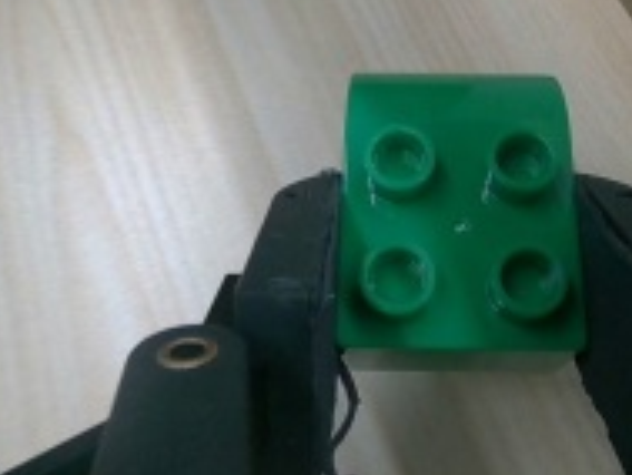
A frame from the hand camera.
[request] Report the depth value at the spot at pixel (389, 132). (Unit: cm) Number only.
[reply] 9.0
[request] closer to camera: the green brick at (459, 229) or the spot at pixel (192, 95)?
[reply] green brick at (459, 229)
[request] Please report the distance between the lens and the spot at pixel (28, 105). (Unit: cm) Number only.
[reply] 16.5
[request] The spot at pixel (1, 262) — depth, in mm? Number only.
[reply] 153
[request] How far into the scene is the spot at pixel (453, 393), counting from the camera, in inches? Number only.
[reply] 5.1
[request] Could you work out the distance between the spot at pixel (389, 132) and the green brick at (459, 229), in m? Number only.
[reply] 0.015
